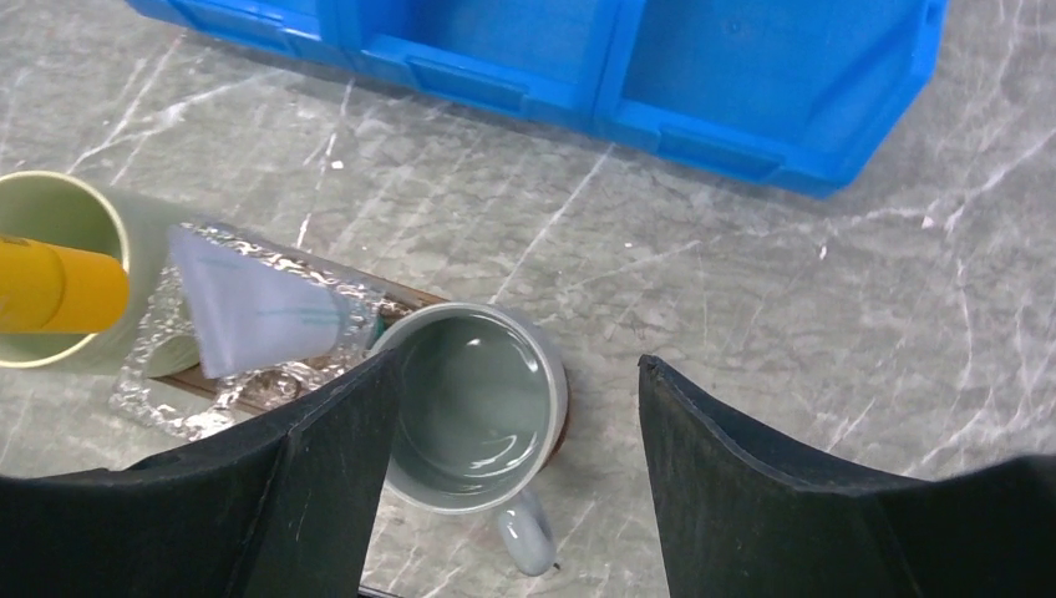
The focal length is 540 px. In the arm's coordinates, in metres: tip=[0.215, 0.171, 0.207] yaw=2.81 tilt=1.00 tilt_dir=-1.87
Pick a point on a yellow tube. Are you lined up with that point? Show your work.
Yellow tube: at (64, 285)
Spot straight below the gripper: (534, 365)
Error right in the picture: about -0.145 m
Error up in the picture: about 0.024 m
Picture right, in the arm's axes = (cos(yaw), sin(yaw)) = (cos(2.81), sin(2.81)) = (-0.946, 0.326)
Picture up, in the arm's axes = (-sin(yaw), cos(yaw)) = (-0.326, -0.946)
Move = error right * picture right + error up * picture up = -0.145 * (-0.946, 0.326) + 0.024 * (-0.326, -0.946) = (0.129, -0.070) m
Target = tip + move = (0.215, 0.171) + (0.129, -0.070) = (0.344, 0.101) m
Distance to move = sqrt(0.129^2 + (-0.070)^2) = 0.147 m
Lined up (within 0.02 m)? 0.147 >= 0.02, so no
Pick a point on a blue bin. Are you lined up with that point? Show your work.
Blue bin: at (760, 90)
Spot straight below the gripper: (534, 365)
Error right in the picture: about 0.147 m
Error up in the picture: about 0.187 m
Picture right, in the arm's axes = (cos(yaw), sin(yaw)) = (cos(2.81), sin(2.81)) = (-0.946, 0.326)
Picture up, in the arm's axes = (-sin(yaw), cos(yaw)) = (-0.326, -0.946)
Move = error right * picture right + error up * picture up = 0.147 * (-0.946, 0.326) + 0.187 * (-0.326, -0.946) = (-0.200, -0.129) m
Target = tip + move = (0.215, 0.171) + (-0.200, -0.129) = (0.015, 0.042) m
Distance to move = sqrt((-0.200)^2 + (-0.129)^2) = 0.238 m
Lined up (within 0.02 m)? 0.238 >= 0.02, so no
